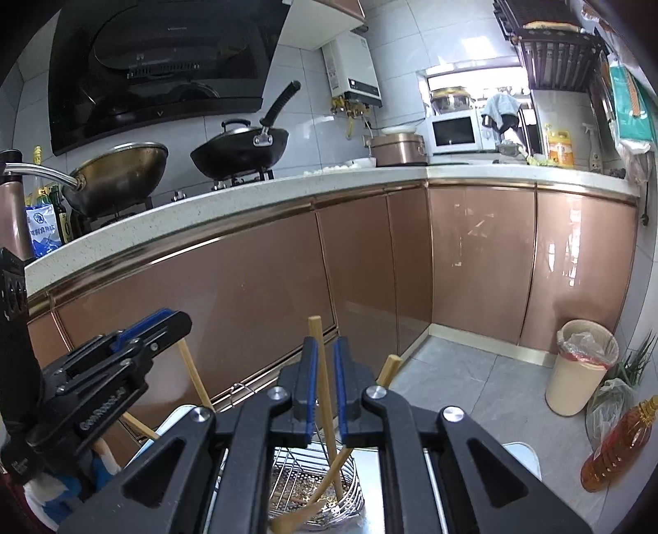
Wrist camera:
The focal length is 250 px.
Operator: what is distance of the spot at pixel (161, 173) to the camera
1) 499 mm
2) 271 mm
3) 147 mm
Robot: 1) 499 mm
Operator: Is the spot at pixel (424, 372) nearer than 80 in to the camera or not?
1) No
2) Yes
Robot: 2) Yes
